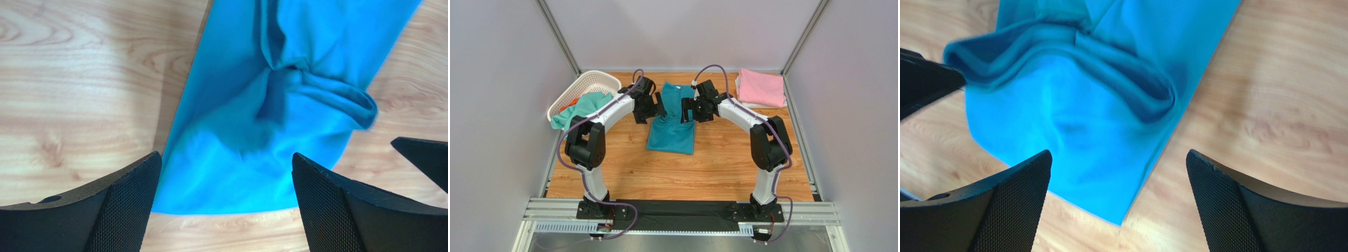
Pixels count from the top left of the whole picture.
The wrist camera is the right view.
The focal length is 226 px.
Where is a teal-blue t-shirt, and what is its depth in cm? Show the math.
Location: (1073, 136)
Edge pixels: (997, 14), (1182, 116)
Apparent span = √((1182 - 997)² + (116 - 14)²) = 211 px
Actual span ≈ 20.3 cm
Depth = focal length · actual span / apparent span = 226 · 20.3 / 211 = 21.7 cm
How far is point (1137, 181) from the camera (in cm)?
22.2
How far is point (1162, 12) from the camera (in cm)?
16.7
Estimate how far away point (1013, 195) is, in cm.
9.6
